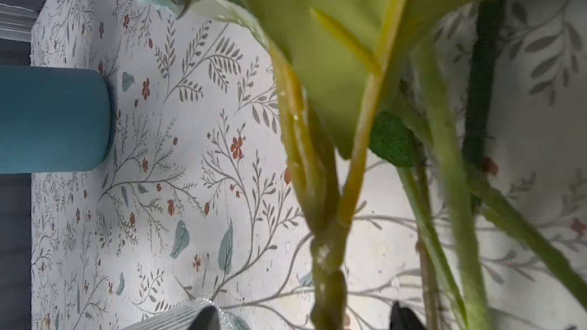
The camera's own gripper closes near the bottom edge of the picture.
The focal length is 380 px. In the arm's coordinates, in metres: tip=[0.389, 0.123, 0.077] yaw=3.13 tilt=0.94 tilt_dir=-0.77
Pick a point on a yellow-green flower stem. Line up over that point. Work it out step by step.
Yellow-green flower stem: pixel (328, 269)
Where the gripper would land: (422, 274)
Offset right in the image: about 0.010 m, after correcting for the viewing angle (in raw pixels, the point is left of the landing spot)
Offset up in the image: about 0.015 m
Image right, in the arm's axes = (cos(yaw), sin(yaw)) = (cos(3.13), sin(3.13)) = (-1.000, 0.012)
Image up, in the arm's axes = (-sin(yaw), cos(yaw)) = (-0.012, -1.000)
Move = offset right * image right + offset up * image up = 0.010 * (-1.000, 0.012) + 0.015 * (-0.012, -1.000) = (-0.010, -0.015) m
Goal = tip + move = (0.389, 0.123) + (-0.010, -0.015) = (0.379, 0.108) m
Length of the move = sqrt((-0.010)^2 + (-0.015)^2) = 0.018 m
Lined up already (within 0.02 m)? 0.018 < 0.02, so yes
